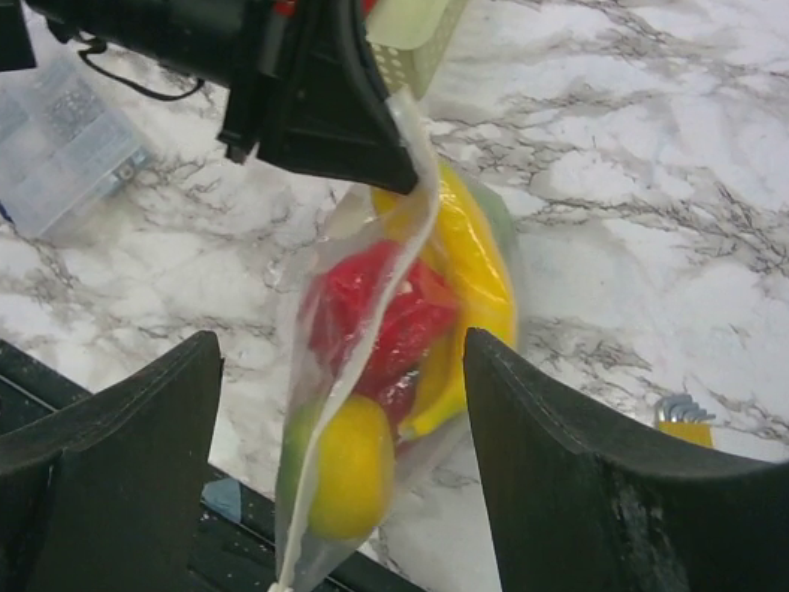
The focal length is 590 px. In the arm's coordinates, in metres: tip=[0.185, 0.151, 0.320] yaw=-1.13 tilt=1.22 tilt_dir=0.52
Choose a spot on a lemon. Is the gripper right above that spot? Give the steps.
Lemon: at (354, 449)
Spot straight below the gripper: (418, 410)
Offset right in the image ≈ -0.028 m
Offset up in the image ≈ -0.020 m
Image right, in the arm's axes = (cos(yaw), sin(yaw)) = (cos(-1.13), sin(-1.13)) = (0.427, -0.904)
Image up, in the arm's axes = (-sin(yaw), cos(yaw)) = (0.904, 0.427)
Move = offset right × image right + offset up × image up = -0.028 × (0.427, -0.904) + (-0.020) × (0.904, 0.427) = (-0.030, 0.017) m
Target = tip + move = (0.185, 0.151) + (-0.030, 0.017) = (0.155, 0.168) m
Distance to move = √((-0.030)² + 0.017²) = 0.034 m
Lined up (within 0.02 m)? 0.034 ≥ 0.02, so no
